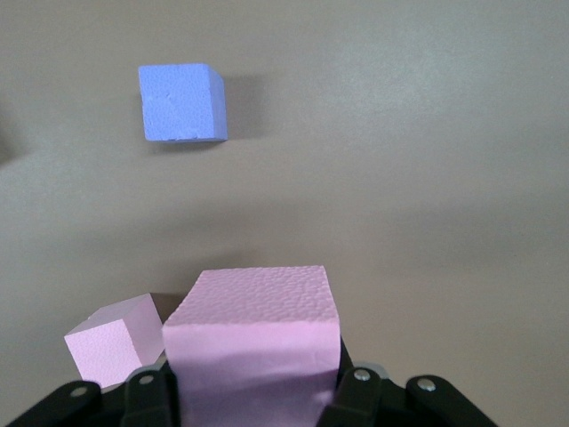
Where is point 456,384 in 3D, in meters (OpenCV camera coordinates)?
(0.191, 0.191, 0.384)

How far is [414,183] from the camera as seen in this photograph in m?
0.342

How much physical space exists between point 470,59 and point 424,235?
0.173m

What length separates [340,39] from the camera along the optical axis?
31.7 cm

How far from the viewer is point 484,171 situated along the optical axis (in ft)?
1.110

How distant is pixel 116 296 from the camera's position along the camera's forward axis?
1.216ft

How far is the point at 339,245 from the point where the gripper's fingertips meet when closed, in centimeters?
20.4

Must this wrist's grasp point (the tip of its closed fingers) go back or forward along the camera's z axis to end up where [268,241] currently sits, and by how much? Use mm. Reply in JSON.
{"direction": "forward", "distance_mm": 192}

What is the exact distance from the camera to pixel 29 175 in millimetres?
346

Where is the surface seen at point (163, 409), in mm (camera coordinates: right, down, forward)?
(-33, 52, 91)

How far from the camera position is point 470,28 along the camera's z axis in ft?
1.029

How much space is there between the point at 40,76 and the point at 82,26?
0.207ft

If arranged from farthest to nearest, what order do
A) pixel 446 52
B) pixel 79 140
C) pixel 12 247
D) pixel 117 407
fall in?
pixel 12 247
pixel 79 140
pixel 446 52
pixel 117 407

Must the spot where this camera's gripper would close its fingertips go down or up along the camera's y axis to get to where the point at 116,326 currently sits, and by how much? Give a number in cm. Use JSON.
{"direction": "down", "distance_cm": 4.1}

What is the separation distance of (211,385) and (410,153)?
0.955ft

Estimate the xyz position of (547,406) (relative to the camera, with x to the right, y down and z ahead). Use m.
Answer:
(0.295, 0.217, 0.387)

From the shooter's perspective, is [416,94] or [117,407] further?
[416,94]

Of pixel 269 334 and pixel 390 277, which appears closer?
pixel 269 334

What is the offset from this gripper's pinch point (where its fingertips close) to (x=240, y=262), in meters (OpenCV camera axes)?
(-0.038, -0.010, 0.197)

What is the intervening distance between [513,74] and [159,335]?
43.7 cm

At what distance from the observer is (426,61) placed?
320mm

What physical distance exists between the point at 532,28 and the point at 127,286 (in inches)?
18.57

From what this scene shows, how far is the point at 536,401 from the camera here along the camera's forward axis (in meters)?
0.387

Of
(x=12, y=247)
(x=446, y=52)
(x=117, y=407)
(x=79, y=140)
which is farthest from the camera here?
(x=12, y=247)

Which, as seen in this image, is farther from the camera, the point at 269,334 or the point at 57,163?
the point at 57,163

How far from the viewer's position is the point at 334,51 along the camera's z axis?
0.319m

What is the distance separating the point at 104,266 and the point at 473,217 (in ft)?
1.271
